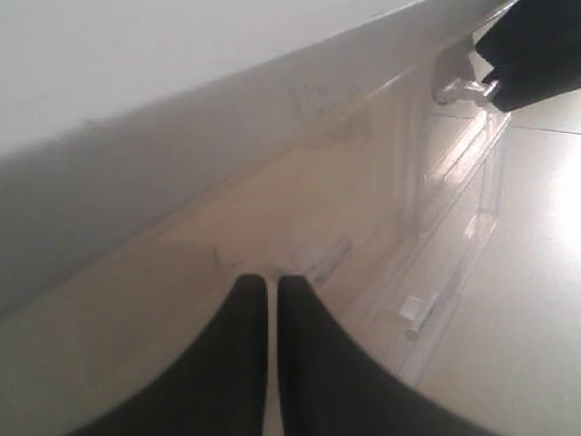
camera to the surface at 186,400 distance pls 6.9 cm
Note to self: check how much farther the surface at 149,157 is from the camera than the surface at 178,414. 2.4 cm
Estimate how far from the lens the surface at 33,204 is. 7.3 cm
